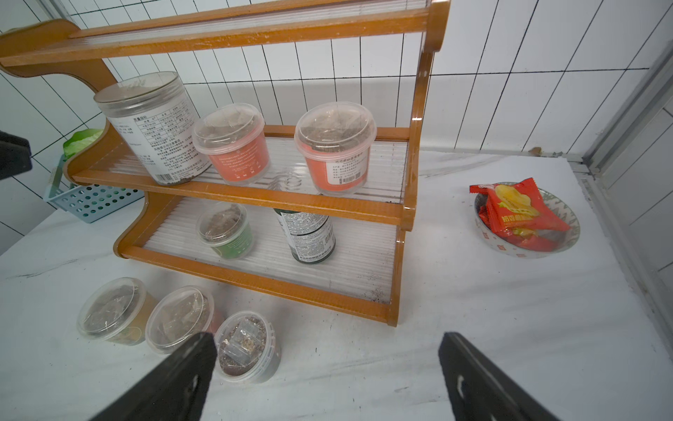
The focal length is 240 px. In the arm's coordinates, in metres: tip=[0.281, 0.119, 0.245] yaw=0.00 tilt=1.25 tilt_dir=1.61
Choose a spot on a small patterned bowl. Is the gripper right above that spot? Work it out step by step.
Small patterned bowl: pixel (562, 206)
Spot straight below the gripper: (353, 419)
Gap right in the picture ≈ 0.308 m
Gap up in the picture ≈ 0.205 m
Picture right, in the arm's axes = (cos(yaw), sin(yaw)) = (cos(0.00), sin(0.00)) = (1.000, 0.000)
Picture up, in the arm's axes = (-sin(yaw), cos(yaw)) = (0.000, 1.000)
Move = gap right × picture right + gap up × picture up = 0.308 × (1.000, 0.000) + 0.205 × (0.000, 1.000) = (0.308, 0.205) m
Goal = tip + move = (0.281, 0.119) + (0.308, 0.205) = (0.589, 0.324) m
Distance to move = √(0.308² + 0.205²) = 0.370 m
Lined up (within 0.02 m)? 0.370 ≥ 0.02, so no
